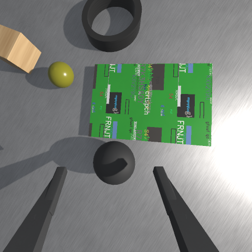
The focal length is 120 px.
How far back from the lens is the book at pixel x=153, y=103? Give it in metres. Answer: 0.191 metres
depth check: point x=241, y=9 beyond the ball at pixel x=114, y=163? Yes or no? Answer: yes
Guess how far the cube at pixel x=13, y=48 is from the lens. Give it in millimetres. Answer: 164 millimetres
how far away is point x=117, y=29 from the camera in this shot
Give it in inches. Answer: 8.5 inches
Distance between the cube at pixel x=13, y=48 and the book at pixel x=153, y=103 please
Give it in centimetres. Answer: 22.7 centimetres
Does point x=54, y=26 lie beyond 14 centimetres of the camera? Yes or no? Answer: yes
